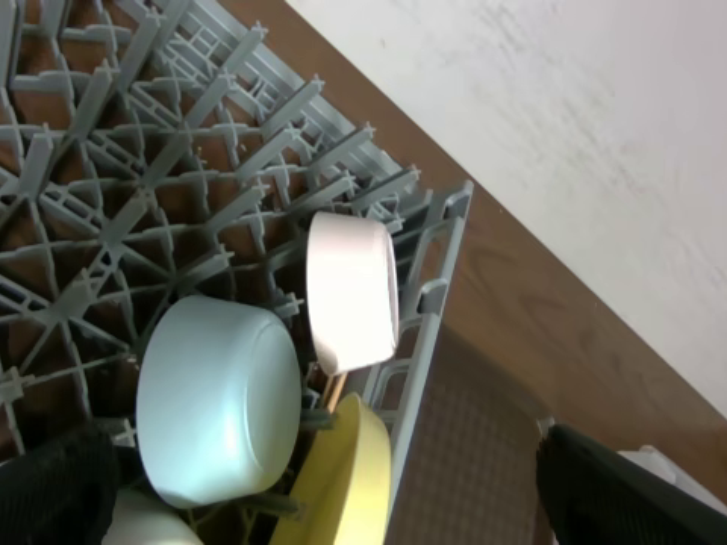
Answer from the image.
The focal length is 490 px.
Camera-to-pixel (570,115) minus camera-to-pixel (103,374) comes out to twenty-three centimetres.
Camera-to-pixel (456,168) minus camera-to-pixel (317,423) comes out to thirty-one centimetres.
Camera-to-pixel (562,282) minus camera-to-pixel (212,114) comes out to thirty-two centimetres.
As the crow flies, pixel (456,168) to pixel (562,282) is twenty-four centimetres.
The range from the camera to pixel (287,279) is forty centimetres.
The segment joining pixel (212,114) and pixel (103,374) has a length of twenty-two centimetres.
